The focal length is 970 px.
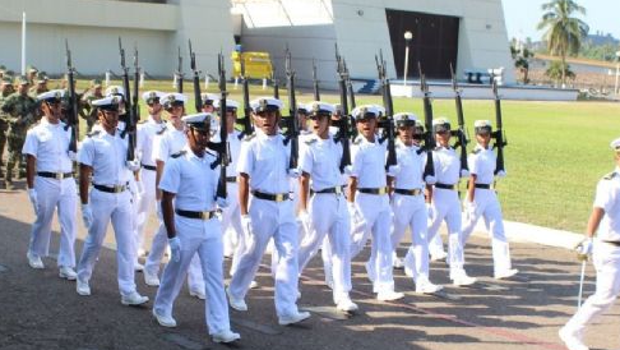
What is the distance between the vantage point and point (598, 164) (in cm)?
2546

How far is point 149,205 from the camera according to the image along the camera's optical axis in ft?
39.1

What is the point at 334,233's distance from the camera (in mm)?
9736

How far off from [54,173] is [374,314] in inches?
149

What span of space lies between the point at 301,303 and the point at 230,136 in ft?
8.73

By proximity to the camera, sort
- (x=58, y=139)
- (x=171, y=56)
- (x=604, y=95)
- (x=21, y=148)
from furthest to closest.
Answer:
(x=604, y=95), (x=171, y=56), (x=21, y=148), (x=58, y=139)

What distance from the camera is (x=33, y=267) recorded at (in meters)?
10.5

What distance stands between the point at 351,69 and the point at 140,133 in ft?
148

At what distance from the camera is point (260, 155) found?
360 inches

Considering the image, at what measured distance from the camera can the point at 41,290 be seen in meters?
9.55

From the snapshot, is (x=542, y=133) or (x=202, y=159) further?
(x=542, y=133)

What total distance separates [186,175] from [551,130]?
30282 mm

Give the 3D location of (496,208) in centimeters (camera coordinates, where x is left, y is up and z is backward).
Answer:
(-228, -41, -1188)

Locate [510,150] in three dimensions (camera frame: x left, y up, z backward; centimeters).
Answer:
(-565, 69, -2750)

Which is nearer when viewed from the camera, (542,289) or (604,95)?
(542,289)

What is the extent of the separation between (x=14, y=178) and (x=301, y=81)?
42.0 m

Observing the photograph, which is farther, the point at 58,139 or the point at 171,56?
the point at 171,56

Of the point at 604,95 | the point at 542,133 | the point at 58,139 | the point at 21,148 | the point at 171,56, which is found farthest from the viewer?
the point at 604,95

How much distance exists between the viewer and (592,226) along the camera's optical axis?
834 cm

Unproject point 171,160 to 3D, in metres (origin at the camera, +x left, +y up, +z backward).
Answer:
(1.19, 0.12, -8.36)

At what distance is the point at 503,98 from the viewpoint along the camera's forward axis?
2366 inches

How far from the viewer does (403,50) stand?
205 ft

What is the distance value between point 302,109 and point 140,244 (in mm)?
2599
